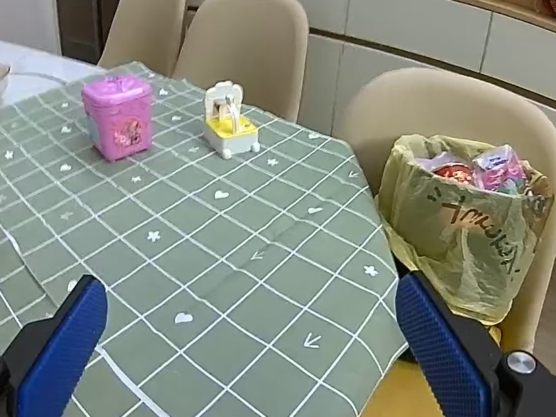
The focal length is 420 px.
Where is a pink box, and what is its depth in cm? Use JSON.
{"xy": [117, 118], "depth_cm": 49.4}
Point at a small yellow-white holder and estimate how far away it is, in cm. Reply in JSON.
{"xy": [230, 128], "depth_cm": 55.1}
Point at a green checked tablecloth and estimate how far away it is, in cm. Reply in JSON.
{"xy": [119, 256], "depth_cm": 38.4}
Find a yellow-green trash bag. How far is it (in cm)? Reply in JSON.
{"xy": [470, 229], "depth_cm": 40.0}
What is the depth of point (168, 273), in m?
0.370
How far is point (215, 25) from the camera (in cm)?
117.6
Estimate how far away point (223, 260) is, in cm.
39.0
